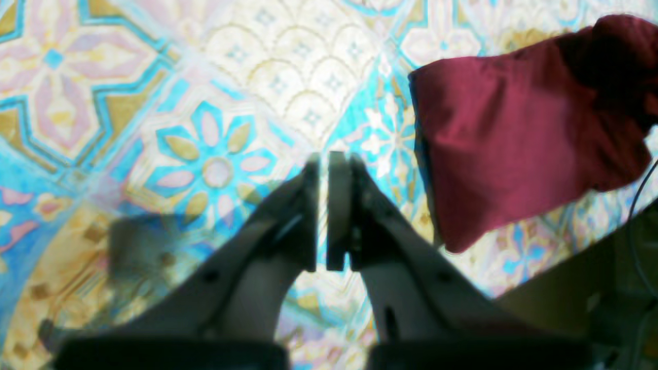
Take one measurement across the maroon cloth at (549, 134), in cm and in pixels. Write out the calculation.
Real size ≈ 15.4 cm
Endpoints: (527, 47), (567, 202)
Size in the image = √((567 − 527)² + (202 − 47)²) = 160 px
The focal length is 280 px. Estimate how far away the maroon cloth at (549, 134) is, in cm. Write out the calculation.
Distance = focal length × real size ÷ size in the image = 280 × 15.4 ÷ 160 = 26.9 cm
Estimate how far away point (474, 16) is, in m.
0.23
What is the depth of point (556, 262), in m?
0.28
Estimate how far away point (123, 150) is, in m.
0.14
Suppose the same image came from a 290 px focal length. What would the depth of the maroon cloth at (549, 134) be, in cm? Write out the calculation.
Distance = focal length × real size ÷ size in the image = 290 × 15.4 ÷ 160 = 27.9 cm
